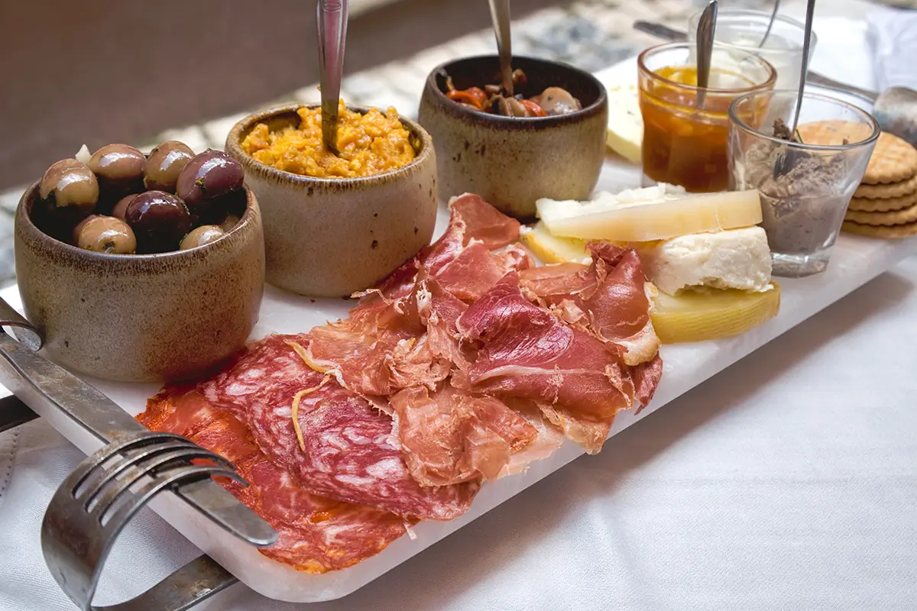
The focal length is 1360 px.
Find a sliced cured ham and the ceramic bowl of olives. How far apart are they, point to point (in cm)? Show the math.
Sliced cured ham: pixel (325, 431), depth ~ 47.8 cm
Ceramic bowl of olives: pixel (141, 261), depth ~ 46.8 cm
Gap in the image plane ~ 8.6 cm
Depth gap = 47.8 - 46.8 = 1.0 cm
Straight-line distance = sqrt(gap in the image plane**2 + depth gap**2) = sqrt(8.6**2 + 1.0**2) = 8.7 cm
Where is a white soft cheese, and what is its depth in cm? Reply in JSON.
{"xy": [710, 261], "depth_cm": 54.0}
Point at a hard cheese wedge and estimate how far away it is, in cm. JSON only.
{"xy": [649, 214], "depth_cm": 55.4}
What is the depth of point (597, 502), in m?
0.494
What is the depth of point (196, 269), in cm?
47.7
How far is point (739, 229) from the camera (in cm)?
55.3
